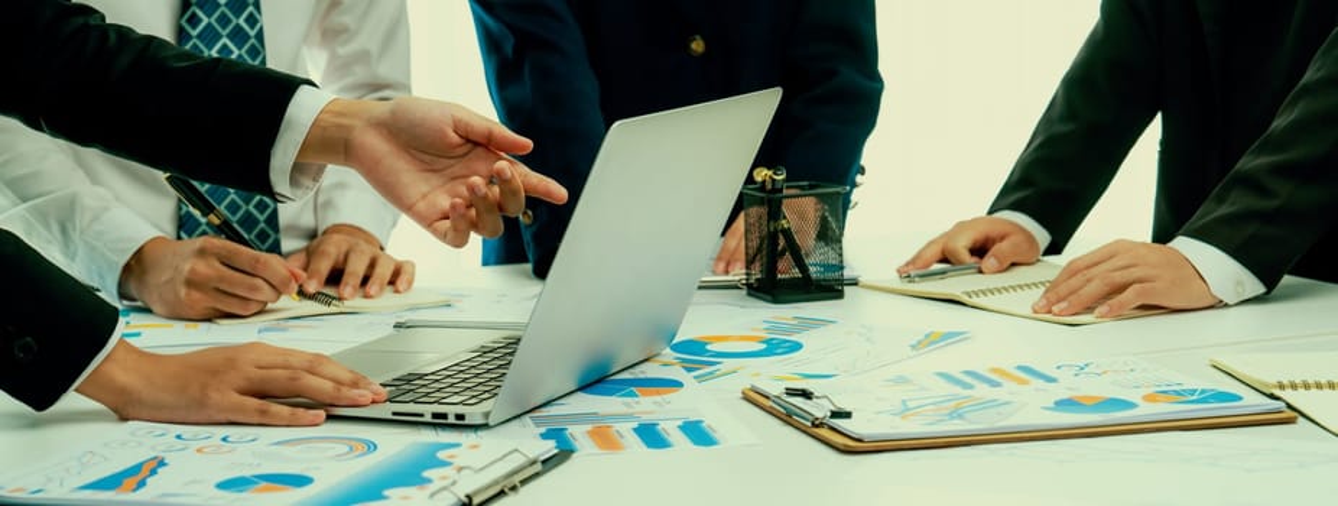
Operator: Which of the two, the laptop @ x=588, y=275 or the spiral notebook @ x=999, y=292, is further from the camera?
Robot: the spiral notebook
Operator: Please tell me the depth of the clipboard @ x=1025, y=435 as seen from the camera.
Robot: 3.4ft
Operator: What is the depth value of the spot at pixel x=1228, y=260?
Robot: 4.7ft
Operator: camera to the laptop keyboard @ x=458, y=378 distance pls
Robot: 3.8ft
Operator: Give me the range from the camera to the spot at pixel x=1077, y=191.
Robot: 5.5ft
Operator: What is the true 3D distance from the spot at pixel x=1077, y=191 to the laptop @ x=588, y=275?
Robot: 2.3ft
